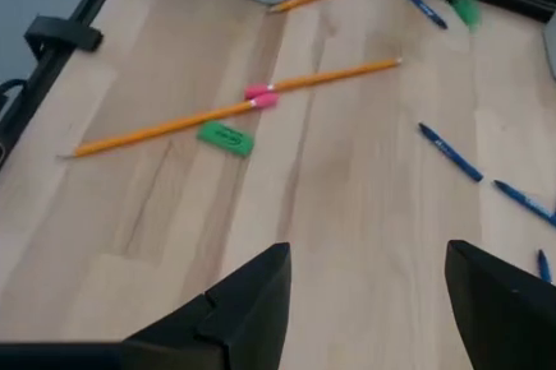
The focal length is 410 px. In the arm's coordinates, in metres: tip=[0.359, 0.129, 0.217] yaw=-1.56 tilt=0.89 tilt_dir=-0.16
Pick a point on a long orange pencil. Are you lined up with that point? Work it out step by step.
Long orange pencil: at (214, 115)
Where the gripper would land if it went straight down: (277, 360)
Error right in the picture ≈ -0.073 m
Error up in the picture ≈ 0.209 m
Picture right, in the arm's axes = (cos(yaw), sin(yaw)) = (cos(-1.56), sin(-1.56)) = (0.011, -1.000)
Picture up, in the arm's axes = (-sin(yaw), cos(yaw)) = (1.000, 0.011)
Move = error right · picture right + error up · picture up = -0.073 · (0.011, -1.000) + 0.209 · (1.000, 0.011) = (0.208, 0.075) m
New position = tip + move = (0.359, 0.129) + (0.208, 0.075) = (0.567, 0.204) m
Distance to move = √(0.208² + 0.075²) = 0.221 m
Lined up (within 0.02 m)? 0.221 ≥ 0.02, so no
